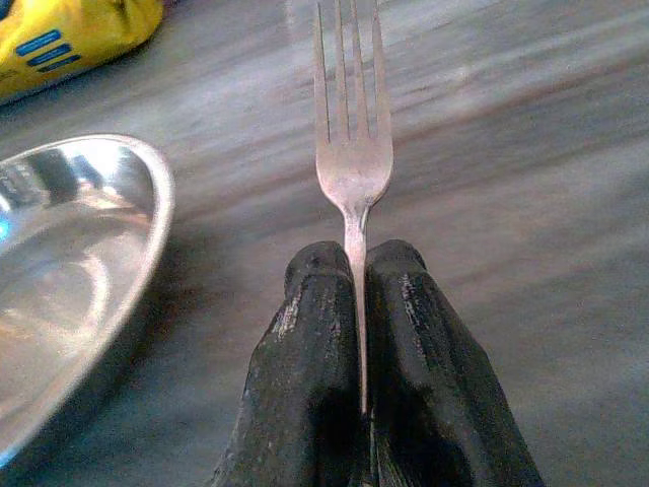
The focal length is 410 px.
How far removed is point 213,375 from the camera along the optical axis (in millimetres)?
109

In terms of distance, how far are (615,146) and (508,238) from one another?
0.150ft

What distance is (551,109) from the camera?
0.139m

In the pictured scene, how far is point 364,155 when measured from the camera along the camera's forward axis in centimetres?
13.1

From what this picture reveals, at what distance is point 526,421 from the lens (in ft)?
0.258

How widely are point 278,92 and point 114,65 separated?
17.0 cm

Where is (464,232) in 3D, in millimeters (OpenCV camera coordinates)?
(41, -1, 116)

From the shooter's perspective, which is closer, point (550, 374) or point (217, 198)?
point (550, 374)

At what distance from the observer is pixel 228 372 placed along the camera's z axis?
109mm

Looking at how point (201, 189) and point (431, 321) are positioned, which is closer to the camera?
point (431, 321)

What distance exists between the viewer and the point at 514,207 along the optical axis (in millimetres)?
117

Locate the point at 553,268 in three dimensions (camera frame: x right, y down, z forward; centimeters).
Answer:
(5.8, 0.8, 10.1)

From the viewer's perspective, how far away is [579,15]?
168 mm

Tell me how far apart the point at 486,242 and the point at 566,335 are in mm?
31

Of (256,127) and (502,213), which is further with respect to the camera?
(256,127)

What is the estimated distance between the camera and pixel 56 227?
169mm

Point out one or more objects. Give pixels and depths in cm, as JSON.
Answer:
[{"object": "fork", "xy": [353, 151], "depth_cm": 13.2}]

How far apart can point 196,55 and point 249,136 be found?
122 millimetres
